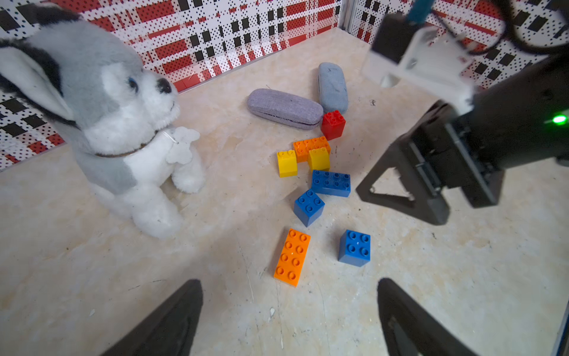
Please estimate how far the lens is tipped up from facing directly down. about 32 degrees
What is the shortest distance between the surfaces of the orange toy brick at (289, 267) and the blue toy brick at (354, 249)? about 4.2cm
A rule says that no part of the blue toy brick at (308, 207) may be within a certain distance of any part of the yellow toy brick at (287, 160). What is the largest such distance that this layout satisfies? about 5.3cm
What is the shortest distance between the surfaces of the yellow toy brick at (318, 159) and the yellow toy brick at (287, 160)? about 2.3cm
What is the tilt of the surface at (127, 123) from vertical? about 8 degrees
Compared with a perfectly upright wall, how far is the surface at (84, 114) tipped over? about 14 degrees
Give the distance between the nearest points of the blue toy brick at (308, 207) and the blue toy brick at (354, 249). about 4.1cm
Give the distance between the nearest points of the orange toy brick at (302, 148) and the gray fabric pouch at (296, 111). about 2.8cm
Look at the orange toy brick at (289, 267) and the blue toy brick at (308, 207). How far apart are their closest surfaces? about 1.8cm
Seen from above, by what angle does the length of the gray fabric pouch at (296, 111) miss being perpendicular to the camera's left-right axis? about 73 degrees
